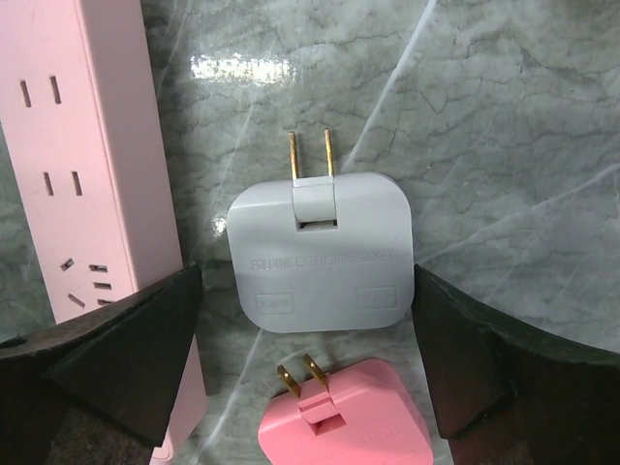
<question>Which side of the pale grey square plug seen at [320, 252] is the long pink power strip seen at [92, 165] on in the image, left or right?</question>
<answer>Left.</answer>
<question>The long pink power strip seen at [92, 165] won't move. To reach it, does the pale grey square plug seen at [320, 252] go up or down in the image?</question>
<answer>Up.</answer>
